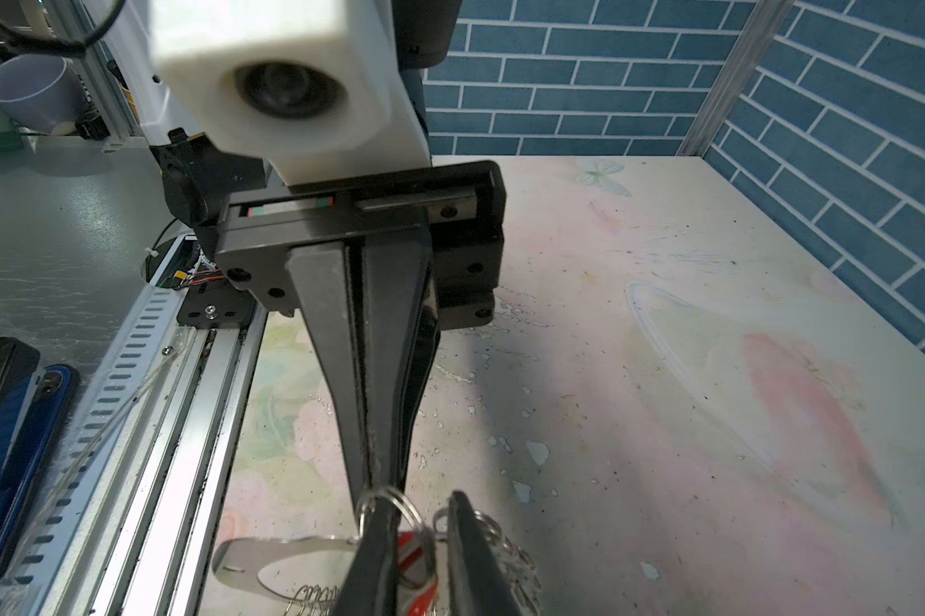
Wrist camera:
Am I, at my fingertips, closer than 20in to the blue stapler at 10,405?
yep
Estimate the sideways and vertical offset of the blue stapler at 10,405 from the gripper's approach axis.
left 11.9in, down 4.2in
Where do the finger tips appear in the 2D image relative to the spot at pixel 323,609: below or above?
above
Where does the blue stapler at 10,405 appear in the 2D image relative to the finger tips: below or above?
above
